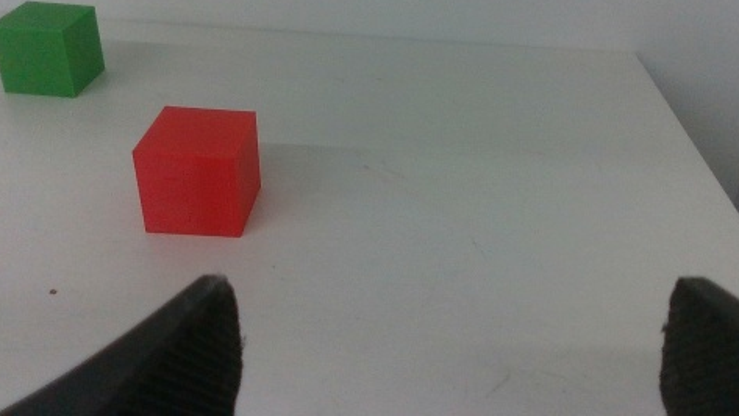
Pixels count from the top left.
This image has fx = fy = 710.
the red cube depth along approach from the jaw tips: 22.9 cm
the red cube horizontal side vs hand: Left
